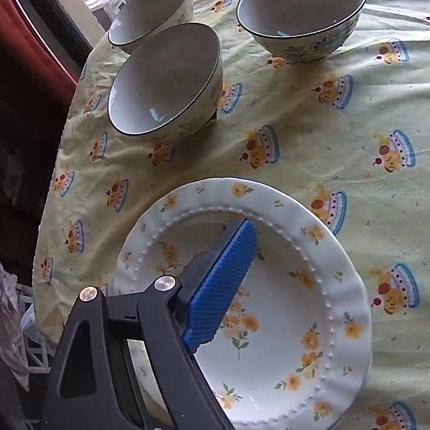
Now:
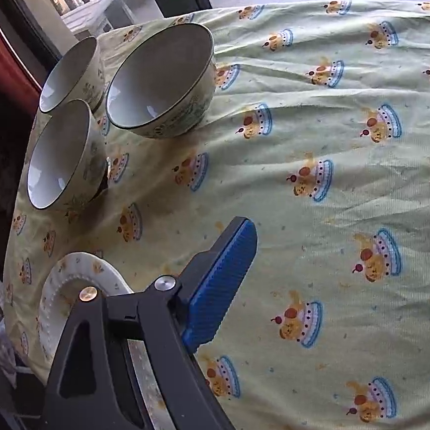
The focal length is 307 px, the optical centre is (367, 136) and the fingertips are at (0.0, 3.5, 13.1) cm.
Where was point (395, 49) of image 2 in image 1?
out of view
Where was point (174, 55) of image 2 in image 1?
out of view
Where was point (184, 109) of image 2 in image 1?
[338, 30]
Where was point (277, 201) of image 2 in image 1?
out of view
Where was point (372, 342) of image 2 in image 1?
out of view
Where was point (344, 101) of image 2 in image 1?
out of view
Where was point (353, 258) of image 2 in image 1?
out of view
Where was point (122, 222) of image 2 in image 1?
[250, 148]
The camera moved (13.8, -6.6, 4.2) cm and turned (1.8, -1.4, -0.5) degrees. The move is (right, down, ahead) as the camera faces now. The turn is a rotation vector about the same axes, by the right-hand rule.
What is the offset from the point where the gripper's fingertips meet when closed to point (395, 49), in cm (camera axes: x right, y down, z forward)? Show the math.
In image 1: out of view, so can't triangulate
Estimated depth ≈ 31.5 cm
Right of the camera ≈ 2.9 cm
Down from the camera ≈ -9.2 cm
Offset = (right, down, depth) - fingertips = (2.9, -9.2, 31.5) - (0.0, 3.5, 13.1) = (2.9, -12.7, 18.4) cm
Would the fingertips close on that exact spot? no
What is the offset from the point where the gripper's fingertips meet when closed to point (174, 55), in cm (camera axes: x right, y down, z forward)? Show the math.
In image 1: out of view, so can't triangulate
Estimated depth ≈ 26.3 cm
Right of the camera ≈ -19.9 cm
Down from the camera ≈ -8.3 cm
Offset = (right, down, depth) - fingertips = (-19.9, -8.3, 26.3) - (0.0, 3.5, 13.1) = (-19.9, -11.8, 13.2) cm
Would the fingertips close on that exact spot? no
